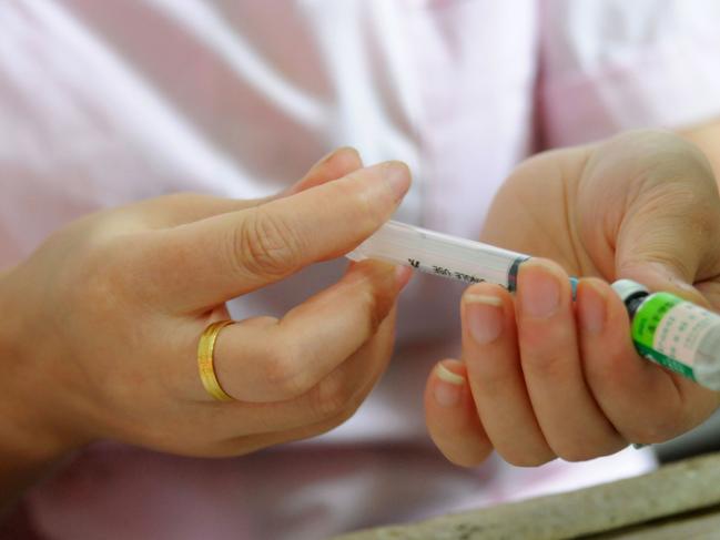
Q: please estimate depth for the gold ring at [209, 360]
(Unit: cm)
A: About 34.8cm
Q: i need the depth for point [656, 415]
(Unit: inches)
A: About 13.1in
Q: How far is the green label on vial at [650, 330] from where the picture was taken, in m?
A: About 0.309m
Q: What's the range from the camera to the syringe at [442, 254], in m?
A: About 0.360m
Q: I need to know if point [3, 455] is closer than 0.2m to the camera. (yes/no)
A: No
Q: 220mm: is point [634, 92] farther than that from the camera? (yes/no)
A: Yes
